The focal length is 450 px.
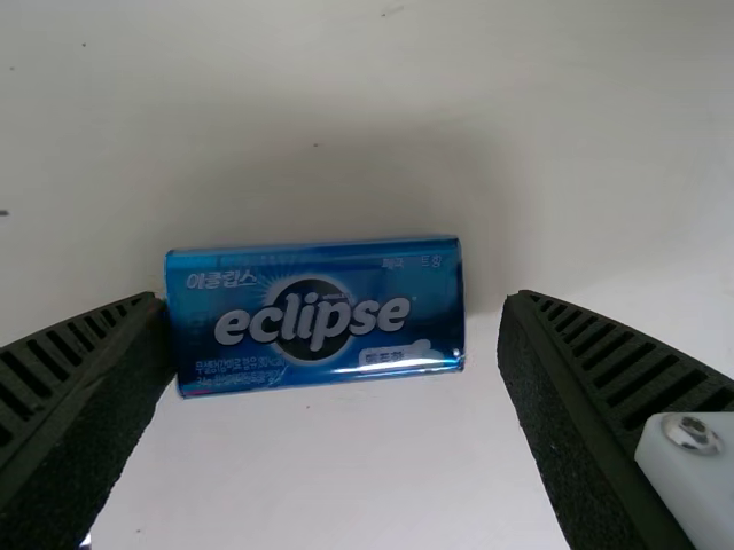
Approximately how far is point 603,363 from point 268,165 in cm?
9.1

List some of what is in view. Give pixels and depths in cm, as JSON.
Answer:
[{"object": "box", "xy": [315, 315], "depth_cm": 10.6}]

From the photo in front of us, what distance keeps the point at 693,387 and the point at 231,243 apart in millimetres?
106

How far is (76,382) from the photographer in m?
0.079

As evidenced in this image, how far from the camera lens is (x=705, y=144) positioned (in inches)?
5.40

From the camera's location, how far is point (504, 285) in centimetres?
13.3

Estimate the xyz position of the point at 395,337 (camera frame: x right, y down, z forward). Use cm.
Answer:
(0.7, 1.7, 10.9)

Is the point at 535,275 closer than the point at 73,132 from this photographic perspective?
No

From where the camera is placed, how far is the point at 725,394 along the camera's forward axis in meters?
0.073

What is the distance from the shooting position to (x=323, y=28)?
0.383 ft

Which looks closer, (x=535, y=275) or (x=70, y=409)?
(x=70, y=409)

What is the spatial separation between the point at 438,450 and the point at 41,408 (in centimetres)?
10.4

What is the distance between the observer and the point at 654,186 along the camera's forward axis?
13.6cm

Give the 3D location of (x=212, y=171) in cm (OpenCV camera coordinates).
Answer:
(-4.0, -2.5, 11.7)

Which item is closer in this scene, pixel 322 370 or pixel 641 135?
pixel 322 370

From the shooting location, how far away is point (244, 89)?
0.116 metres

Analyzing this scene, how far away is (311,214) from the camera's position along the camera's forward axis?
122 mm

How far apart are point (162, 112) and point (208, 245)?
0.117 ft
